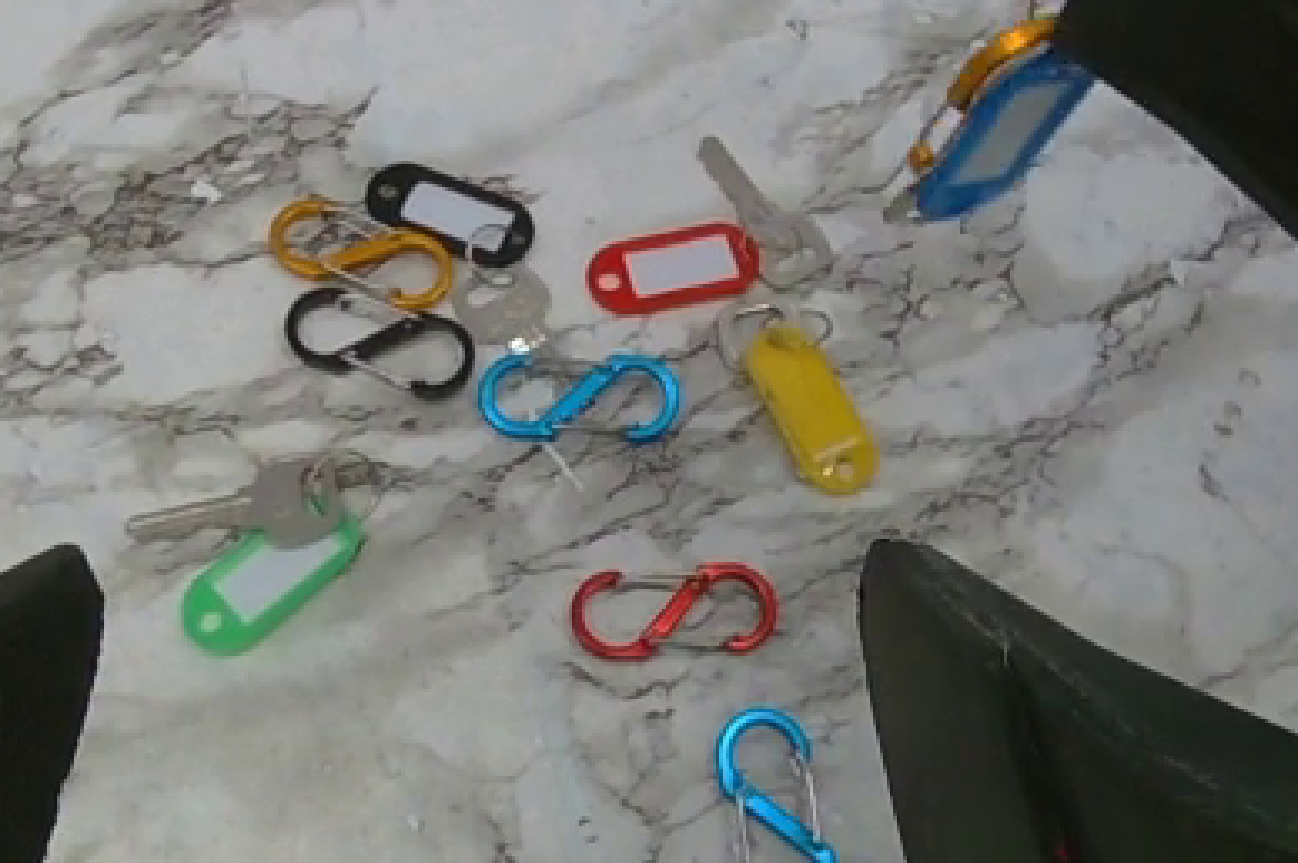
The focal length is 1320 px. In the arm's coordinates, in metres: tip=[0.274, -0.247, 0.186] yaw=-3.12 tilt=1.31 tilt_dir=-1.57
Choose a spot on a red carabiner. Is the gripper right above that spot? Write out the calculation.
Red carabiner: pixel (690, 587)
Spot straight below the gripper: (454, 804)
Offset right in the image ≈ 0.057 m
Offset up in the image ≈ 0.051 m
Image right, in the arm's axes = (cos(yaw), sin(yaw)) = (cos(-3.12), sin(-3.12)) = (-1.000, -0.022)
Image up, in the arm's axes = (-sin(yaw), cos(yaw)) = (0.022, -1.000)
Move = offset right × image right + offset up × image up = 0.057 × (-1.000, -0.022) + 0.051 × (0.022, -1.000) = (-0.056, -0.052) m
New position = tip + move = (0.274, -0.247) + (-0.056, -0.052) = (0.218, -0.299) m
Distance to move = √((-0.056)² + (-0.052)²) = 0.076 m
Lined up (within 0.02 m)? 0.076 ≥ 0.02, so no
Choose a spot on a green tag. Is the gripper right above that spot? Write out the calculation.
Green tag: pixel (259, 580)
Spot straight below the gripper: (454, 804)
Offset right in the image ≈ -0.048 m
Offset up in the image ≈ 0.052 m
Image right, in the arm's axes = (cos(yaw), sin(yaw)) = (cos(-3.12), sin(-3.12)) = (-1.000, -0.022)
Image up, in the arm's axes = (-sin(yaw), cos(yaw)) = (0.022, -1.000)
Move = offset right × image right + offset up × image up = -0.048 × (-1.000, -0.022) + 0.052 × (0.022, -1.000) = (0.049, -0.051) m
New position = tip + move = (0.274, -0.247) + (0.049, -0.051) = (0.323, -0.298) m
Distance to move = √(0.049² + (-0.051)²) = 0.071 m
Lined up (within 0.02 m)? 0.071 ≥ 0.02, so no
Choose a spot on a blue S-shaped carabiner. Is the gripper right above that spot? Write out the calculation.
Blue S-shaped carabiner: pixel (804, 837)
Spot straight below the gripper: (454, 804)
Offset right in the image ≈ 0.081 m
Offset up in the image ≈ -0.008 m
Image right, in the arm's axes = (cos(yaw), sin(yaw)) = (cos(-3.12), sin(-3.12)) = (-1.000, -0.022)
Image up, in the arm's axes = (-sin(yaw), cos(yaw)) = (0.022, -1.000)
Move = offset right × image right + offset up × image up = 0.081 × (-1.000, -0.022) + (-0.008) × (0.022, -1.000) = (-0.081, 0.006) m
New position = tip + move = (0.274, -0.247) + (-0.081, 0.006) = (0.193, -0.241) m
Distance to move = √((-0.081)² + 0.006²) = 0.081 m
Lined up (within 0.02 m)? 0.081 ≥ 0.02, so no
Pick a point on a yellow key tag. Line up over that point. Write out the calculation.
Yellow key tag: pixel (787, 369)
Spot straight below the gripper: (454, 804)
Offset right in the image ≈ 0.086 m
Offset up in the image ≈ 0.110 m
Image right, in the arm's axes = (cos(yaw), sin(yaw)) = (cos(-3.12), sin(-3.12)) = (-1.000, -0.022)
Image up, in the arm's axes = (-sin(yaw), cos(yaw)) = (0.022, -1.000)
Move = offset right × image right + offset up × image up = 0.086 × (-1.000, -0.022) + 0.110 × (0.022, -1.000) = (-0.084, -0.112) m
New position = tip + move = (0.274, -0.247) + (-0.084, -0.112) = (0.190, -0.359) m
Distance to move = √((-0.084)² + (-0.112)²) = 0.140 m
Already lined up (within 0.02 m)? 0.140 ≥ 0.02, so no
